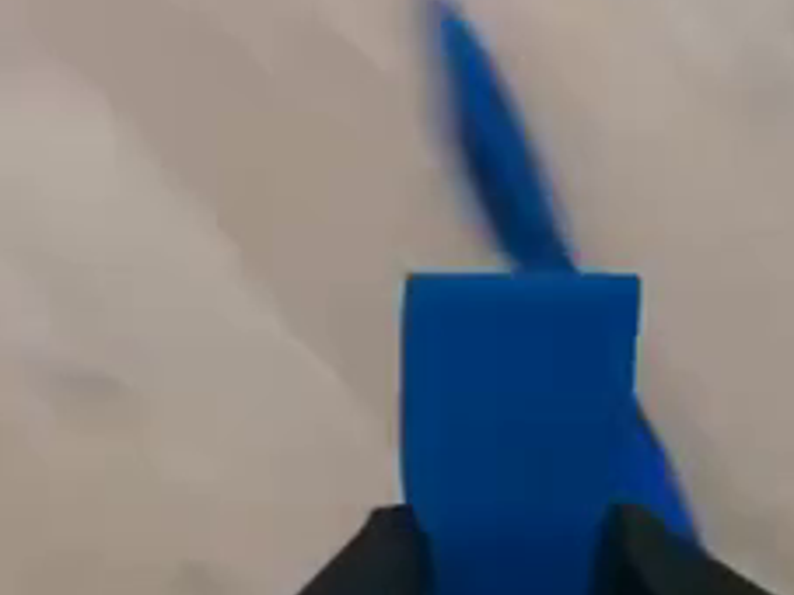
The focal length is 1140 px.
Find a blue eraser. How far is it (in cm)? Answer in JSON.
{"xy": [519, 491], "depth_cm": 9.9}
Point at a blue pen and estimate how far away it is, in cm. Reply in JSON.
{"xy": [498, 134], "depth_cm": 23.3}
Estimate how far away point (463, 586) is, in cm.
9.9
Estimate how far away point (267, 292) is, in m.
0.23
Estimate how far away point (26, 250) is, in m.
0.23
